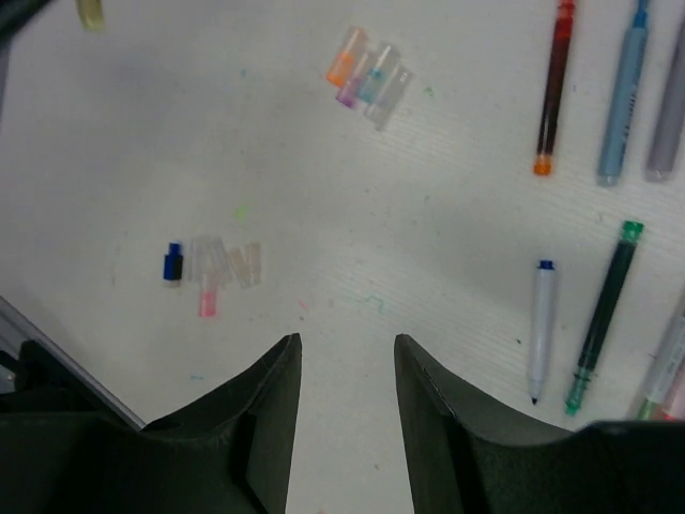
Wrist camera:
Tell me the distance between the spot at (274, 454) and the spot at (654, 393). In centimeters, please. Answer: 22.0
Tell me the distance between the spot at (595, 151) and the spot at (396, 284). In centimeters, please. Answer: 14.3
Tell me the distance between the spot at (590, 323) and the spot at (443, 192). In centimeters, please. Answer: 11.7
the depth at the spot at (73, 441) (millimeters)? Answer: 33
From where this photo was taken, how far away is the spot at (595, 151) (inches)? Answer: 9.2
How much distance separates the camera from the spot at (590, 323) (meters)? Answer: 0.239
